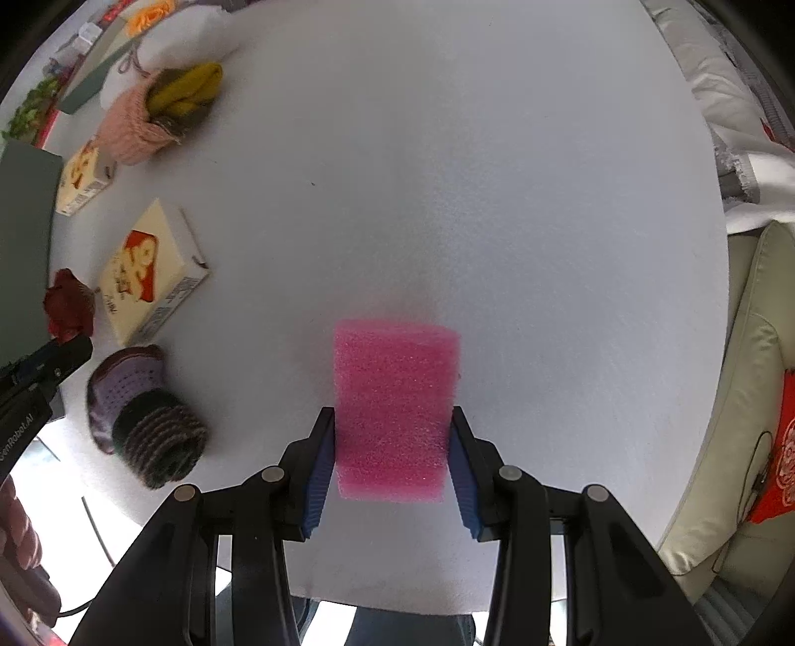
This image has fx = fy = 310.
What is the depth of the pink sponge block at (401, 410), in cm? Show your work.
Actual span ≈ 4.2 cm
Edge pixels: (335, 408), (451, 413)
Span in pixels = √((451 - 335)² + (413 - 408)²) = 116 px
Depth = focal length × actual span / span in pixels = 310 × 4.2 / 116 = 11.2 cm
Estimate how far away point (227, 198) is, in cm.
14.2
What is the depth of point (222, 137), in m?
0.138
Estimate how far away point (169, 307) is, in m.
0.144
